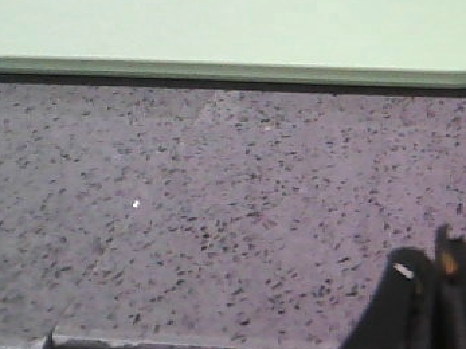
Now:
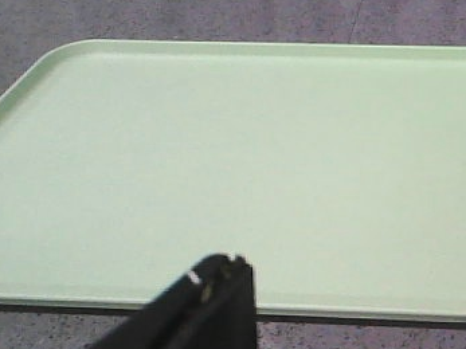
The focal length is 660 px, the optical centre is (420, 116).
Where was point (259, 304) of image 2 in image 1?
[220, 64]
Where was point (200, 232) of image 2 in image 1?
[160, 25]
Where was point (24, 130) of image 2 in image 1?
out of view
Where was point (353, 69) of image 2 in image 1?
out of view
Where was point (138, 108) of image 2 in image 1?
out of view
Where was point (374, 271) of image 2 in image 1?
[354, 54]
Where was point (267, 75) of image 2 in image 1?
out of view
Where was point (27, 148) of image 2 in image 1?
out of view
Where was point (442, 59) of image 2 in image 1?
out of view
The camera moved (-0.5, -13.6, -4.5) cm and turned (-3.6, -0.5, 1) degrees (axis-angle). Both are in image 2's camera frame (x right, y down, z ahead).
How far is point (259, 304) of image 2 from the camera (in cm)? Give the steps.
Match in image 1: (220, 64)
Lens distortion: small
Corrected for the turn = (220, 64) rotated by (3.6, 0.5, -1) degrees = (224, 26)
Parallax in y = 26 − 304 = -278 px
Pixels from centre = 26 − 116 = -90 px
Depth = (focal length × move down − pixels from centre × move ahead) / parallax = (660 × (-13.6) − (-90) × (-4.5)) / (-278) = (-8976 − 405) / (-278) = -9381 / (-278) = 33.7 cm
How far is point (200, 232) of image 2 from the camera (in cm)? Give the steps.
Match in image 1: (160, 25)
Lens distortion: small
Corrected for the turn = (160, 25) rotated by (3.6, 0.5, -1) degrees = (162, -13)
Parallax in y = -13 − 232 = -245 px
Pixels from centre = -13 − 116 = -129 px
Depth = (focal length × move down − pixels from centre × move ahead) / parallax = (660 × (-13.6) − (-129) × (-4.5)) / (-245) = (-8976 − 580.5) / (-245) = -9556.5 / (-245) = 39.0 cm
